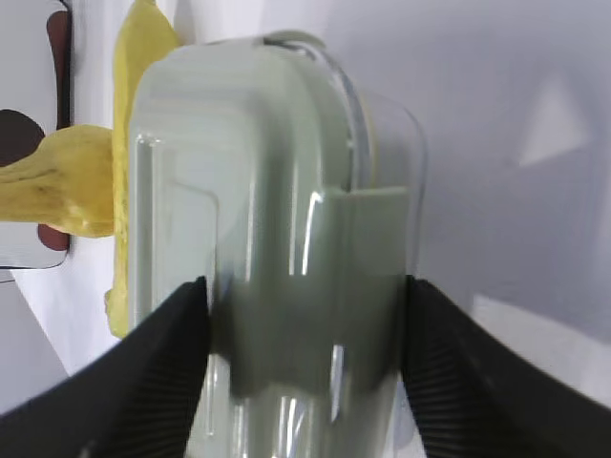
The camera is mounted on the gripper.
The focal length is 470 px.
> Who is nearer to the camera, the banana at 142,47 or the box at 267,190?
the box
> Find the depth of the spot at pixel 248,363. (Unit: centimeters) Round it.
10 cm
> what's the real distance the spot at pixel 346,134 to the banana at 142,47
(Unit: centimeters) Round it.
18 cm
